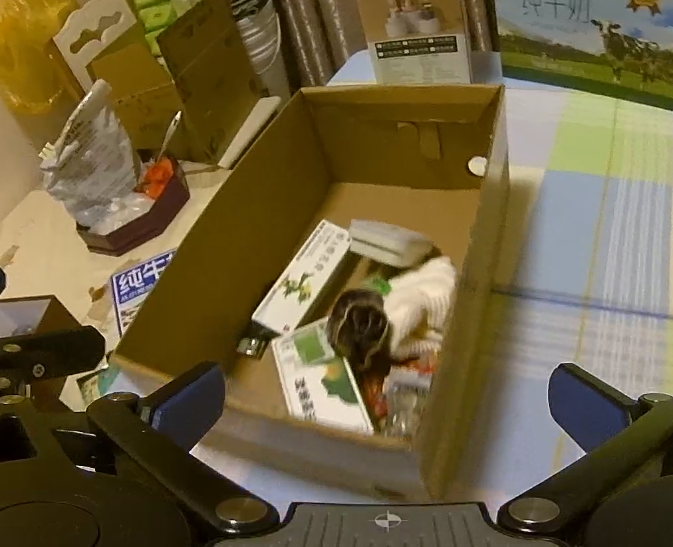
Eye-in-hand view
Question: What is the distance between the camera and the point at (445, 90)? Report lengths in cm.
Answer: 42.8 centimeters from the camera.

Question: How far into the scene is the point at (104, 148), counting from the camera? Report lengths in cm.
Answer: 111.2 centimeters, roughly.

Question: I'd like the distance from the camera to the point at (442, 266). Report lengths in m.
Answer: 0.427 meters.

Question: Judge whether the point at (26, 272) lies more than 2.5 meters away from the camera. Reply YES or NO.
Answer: NO

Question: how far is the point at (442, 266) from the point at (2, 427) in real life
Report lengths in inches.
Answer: 15.3 inches

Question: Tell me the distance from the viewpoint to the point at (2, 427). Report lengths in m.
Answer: Roughly 0.072 meters.

